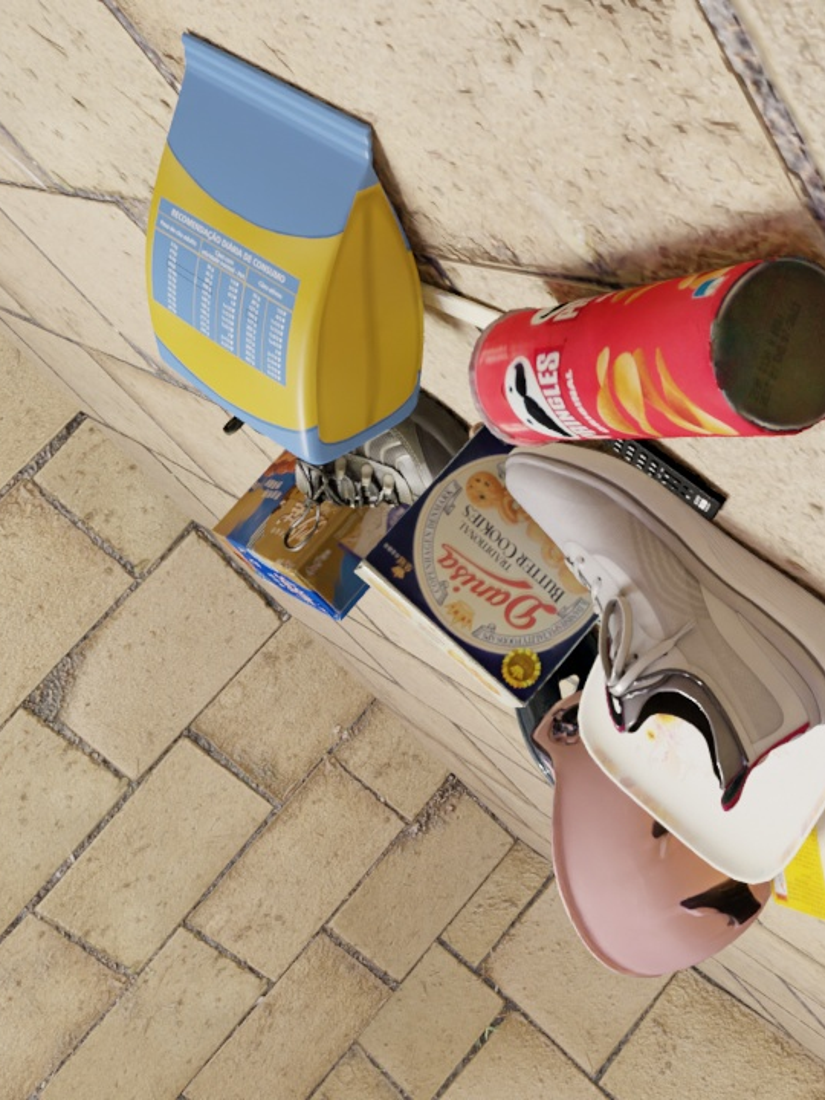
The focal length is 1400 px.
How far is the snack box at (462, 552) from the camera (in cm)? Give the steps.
Edges: (420, 498), (580, 644)
Real size: about 14.4 cm
Size in pixels = sqrt((580 - 420)^2 + (644 - 498)^2) = 217 px
Depth = focal length * real size / size in pixels = 1400 * 14.4 / 217 = 92.9 cm
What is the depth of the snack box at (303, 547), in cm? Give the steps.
Edges: (226, 512), (368, 588)
Real size: about 14.0 cm
Size in pixels = sqrt((368 - 226)^2 + (588 - 512)^2) = 161 px
Depth = focal length * real size / size in pixels = 1400 * 14.0 / 161 = 121.7 cm
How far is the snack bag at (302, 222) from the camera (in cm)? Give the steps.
Edges: (297, 86), (297, 456)
Real size: about 21.6 cm
Size in pixels = 456 - 86 = 370 px
Depth = focal length * real size / size in pixels = 1400 * 21.6 / 370 = 81.7 cm
